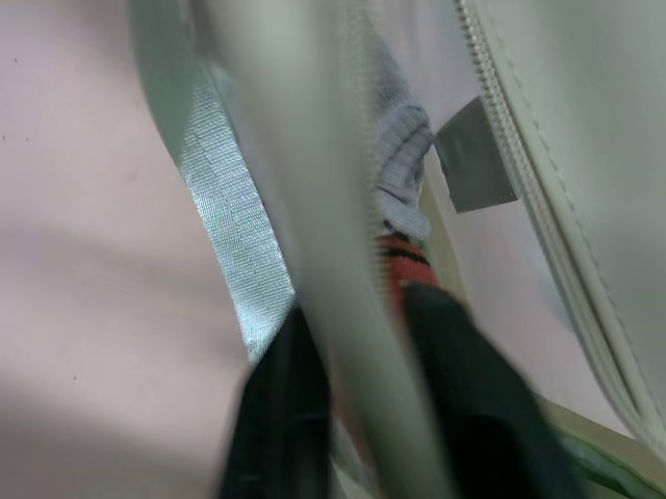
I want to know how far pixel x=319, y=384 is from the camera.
0.066 m
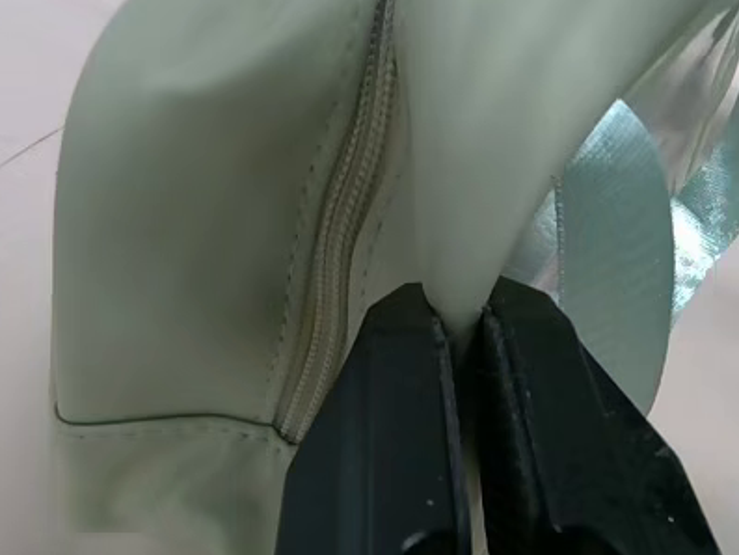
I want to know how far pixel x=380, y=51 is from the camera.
0.099 m
